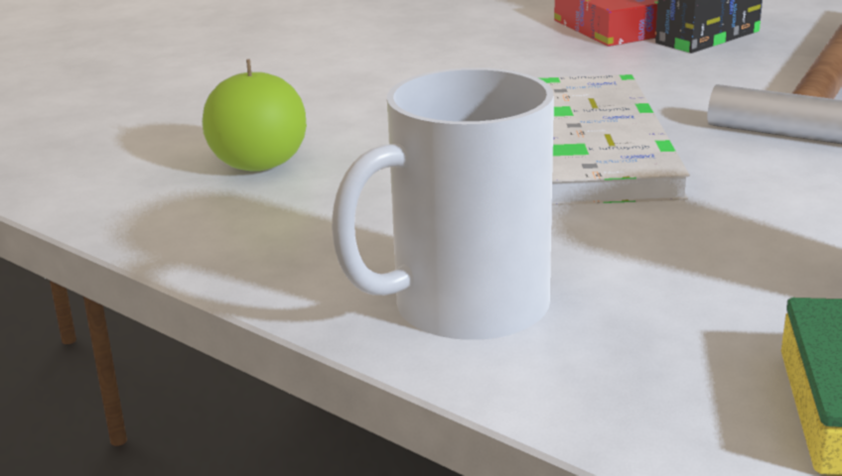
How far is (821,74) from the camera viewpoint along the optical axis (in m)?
0.769

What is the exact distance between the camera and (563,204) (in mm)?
662

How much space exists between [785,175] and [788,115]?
56 millimetres

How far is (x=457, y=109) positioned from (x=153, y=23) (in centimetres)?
54.4

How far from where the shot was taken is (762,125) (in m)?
0.737

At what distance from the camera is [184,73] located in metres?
0.895

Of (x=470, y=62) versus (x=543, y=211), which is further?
(x=470, y=62)

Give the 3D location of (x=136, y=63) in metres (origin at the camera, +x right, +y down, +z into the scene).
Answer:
(-0.225, -0.138, 0.922)

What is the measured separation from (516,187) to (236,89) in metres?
0.247

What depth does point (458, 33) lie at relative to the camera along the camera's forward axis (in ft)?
3.174

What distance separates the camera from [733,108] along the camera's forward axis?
74.1 centimetres

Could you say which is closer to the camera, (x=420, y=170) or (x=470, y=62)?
(x=420, y=170)

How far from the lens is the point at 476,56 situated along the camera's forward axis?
91.1 cm

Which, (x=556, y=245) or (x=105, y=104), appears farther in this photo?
(x=105, y=104)

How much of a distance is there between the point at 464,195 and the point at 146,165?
30.2 centimetres

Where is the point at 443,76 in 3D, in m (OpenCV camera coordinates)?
(0.011, -0.076, 0.551)

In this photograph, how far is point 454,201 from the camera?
50.5 centimetres
